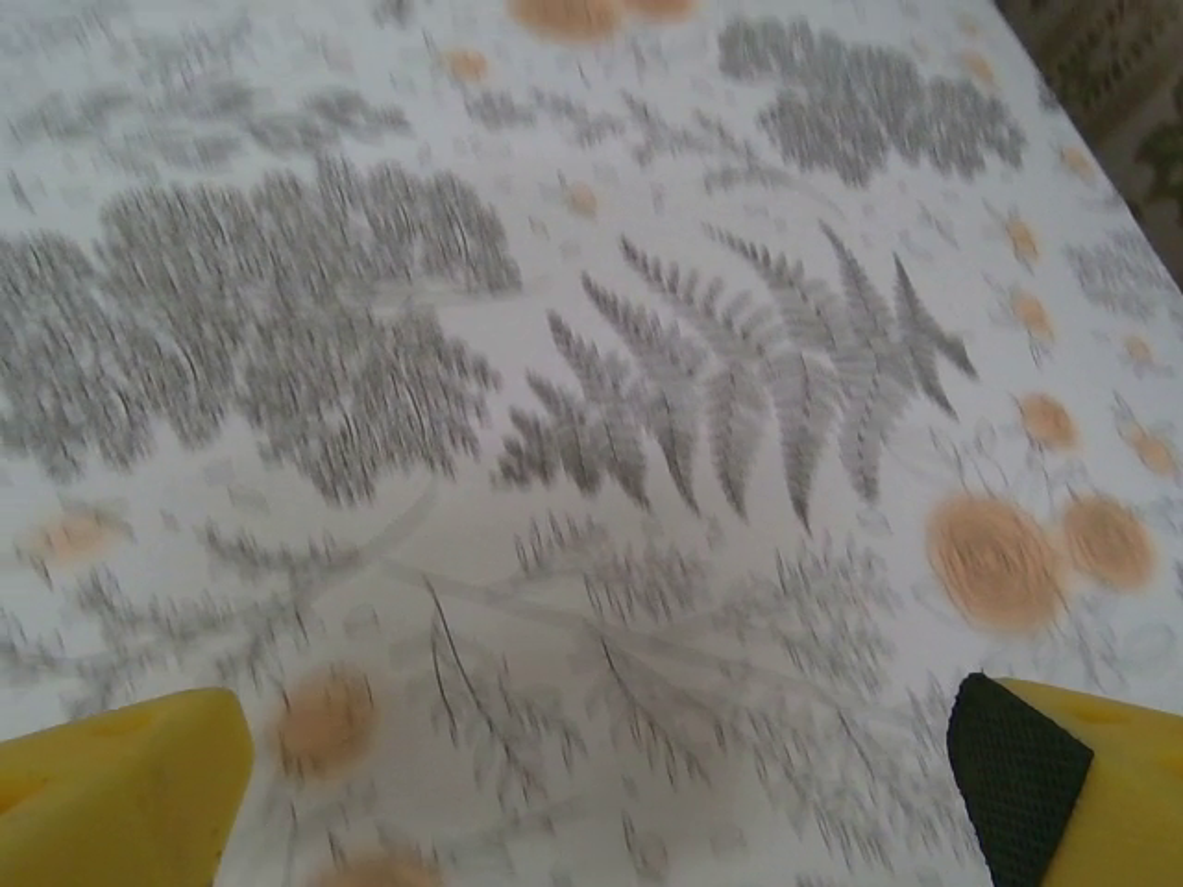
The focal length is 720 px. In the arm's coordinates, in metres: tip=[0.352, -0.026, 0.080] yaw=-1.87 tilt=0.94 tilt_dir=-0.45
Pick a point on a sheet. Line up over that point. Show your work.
Sheet: pixel (585, 401)
Spot straight below the gripper: (538, 758)
Offset right in the picture: about 0.011 m
Offset up in the picture: about 0.088 m
Picture right, in the arm's axes = (cos(yaw), sin(yaw)) = (cos(-1.87), sin(-1.87)) = (-0.295, -0.956)
Picture up, in the arm's axes = (-sin(yaw), cos(yaw)) = (0.956, -0.295)
Move = offset right * picture right + offset up * picture up = 0.011 * (-0.295, -0.956) + 0.088 * (0.956, -0.295) = (0.081, -0.036) m
Target = tip + move = (0.352, -0.026) + (0.081, -0.036) = (0.433, -0.062) m
Length of the move = sqrt(0.081^2 + (-0.036)^2) = 0.089 m
Already lined up (within 0.02 m)? 0.089 >= 0.02, so no
